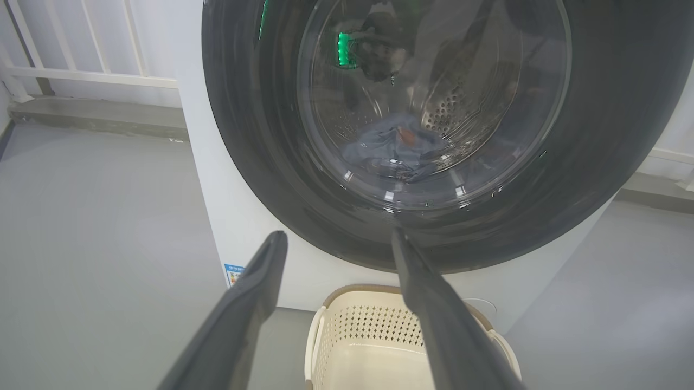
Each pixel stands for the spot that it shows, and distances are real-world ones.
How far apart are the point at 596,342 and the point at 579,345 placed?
0.054 m

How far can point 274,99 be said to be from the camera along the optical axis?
0.313 m

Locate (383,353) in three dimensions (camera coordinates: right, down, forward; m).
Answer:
(0.068, 0.296, 0.530)

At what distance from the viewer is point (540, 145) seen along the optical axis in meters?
0.312

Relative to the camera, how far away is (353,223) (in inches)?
15.18

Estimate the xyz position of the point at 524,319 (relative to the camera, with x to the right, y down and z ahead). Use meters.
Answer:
(0.422, 0.270, 0.628)

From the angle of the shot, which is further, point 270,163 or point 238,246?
point 238,246

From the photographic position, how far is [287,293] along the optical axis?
529 mm

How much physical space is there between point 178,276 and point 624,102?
837 millimetres

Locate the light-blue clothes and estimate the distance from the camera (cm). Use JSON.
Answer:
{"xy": [393, 148], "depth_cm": 41.9}

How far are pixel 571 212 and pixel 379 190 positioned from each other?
9.65 inches

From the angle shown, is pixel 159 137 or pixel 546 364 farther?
pixel 159 137

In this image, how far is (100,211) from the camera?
2.533 ft

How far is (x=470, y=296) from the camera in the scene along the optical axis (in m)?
0.493

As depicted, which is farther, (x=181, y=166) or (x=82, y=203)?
(x=181, y=166)

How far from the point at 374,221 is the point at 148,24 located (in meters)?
1.203

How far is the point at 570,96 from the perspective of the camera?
274mm

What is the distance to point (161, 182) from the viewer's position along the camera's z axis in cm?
92.5
